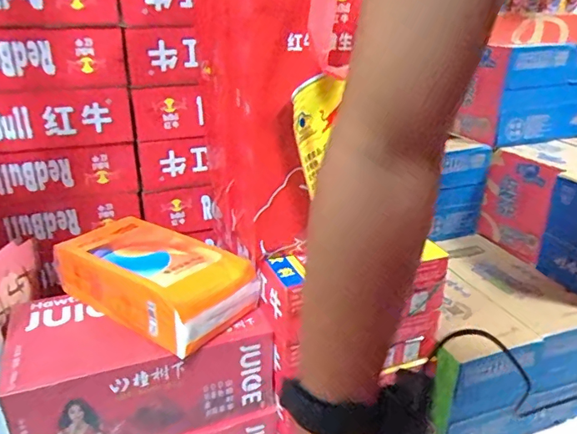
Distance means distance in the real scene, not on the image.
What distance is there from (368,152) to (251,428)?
616mm

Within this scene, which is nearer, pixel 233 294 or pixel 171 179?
pixel 233 294

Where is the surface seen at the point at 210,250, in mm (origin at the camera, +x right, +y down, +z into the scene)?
(-118, 51, 753)

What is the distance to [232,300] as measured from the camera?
0.71 metres

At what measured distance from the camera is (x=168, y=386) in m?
0.70

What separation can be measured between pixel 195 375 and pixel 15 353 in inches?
9.67

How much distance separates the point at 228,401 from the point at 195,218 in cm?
41.4

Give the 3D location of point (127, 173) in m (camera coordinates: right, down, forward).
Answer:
(-0.311, -0.085, 0.960)

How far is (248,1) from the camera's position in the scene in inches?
24.52

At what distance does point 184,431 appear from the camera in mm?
729

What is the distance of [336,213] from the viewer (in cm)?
30.3

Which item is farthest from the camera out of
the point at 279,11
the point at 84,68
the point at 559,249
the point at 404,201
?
the point at 559,249

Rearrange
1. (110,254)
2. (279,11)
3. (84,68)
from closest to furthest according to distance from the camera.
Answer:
1. (279,11)
2. (110,254)
3. (84,68)

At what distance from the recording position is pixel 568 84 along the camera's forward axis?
3.733ft

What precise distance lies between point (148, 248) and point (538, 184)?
787mm

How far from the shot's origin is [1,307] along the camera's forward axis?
0.76 meters

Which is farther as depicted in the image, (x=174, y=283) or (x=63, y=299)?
(x=63, y=299)

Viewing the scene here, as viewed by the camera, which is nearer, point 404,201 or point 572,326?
point 404,201

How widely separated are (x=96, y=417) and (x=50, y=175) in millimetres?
444

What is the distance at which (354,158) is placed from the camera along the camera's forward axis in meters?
0.29

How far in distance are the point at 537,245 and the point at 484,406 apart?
15.87 inches

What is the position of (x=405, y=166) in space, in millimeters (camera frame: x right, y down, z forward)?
(71, -30, 299)

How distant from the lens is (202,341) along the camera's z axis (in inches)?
27.15
